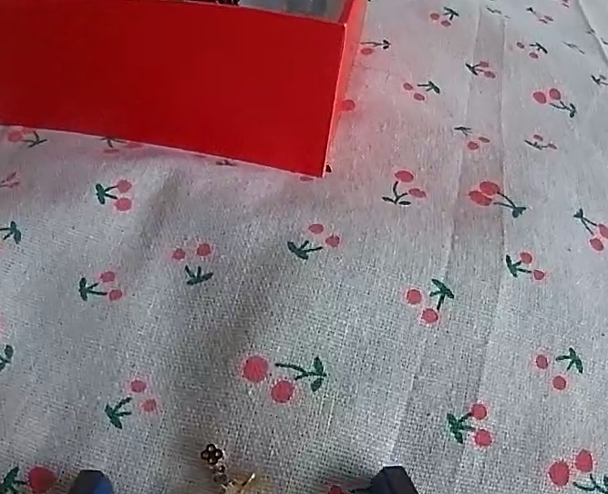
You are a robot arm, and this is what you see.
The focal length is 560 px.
<question>Depth to the point at [11, 83], please.</question>
<answer>0.161 metres</answer>
<question>Depth to the point at [166, 264], please.</question>
<answer>0.145 metres</answer>
<question>Depth to the point at [371, 305], please.</question>
<answer>0.139 metres</answer>
<question>Depth to the point at [271, 140], please.</question>
<answer>0.165 metres</answer>
<question>Depth to the point at [45, 198], please.</question>
<answer>0.154 metres</answer>
<question>Depth to the point at [154, 58], please.</question>
<answer>0.147 metres</answer>
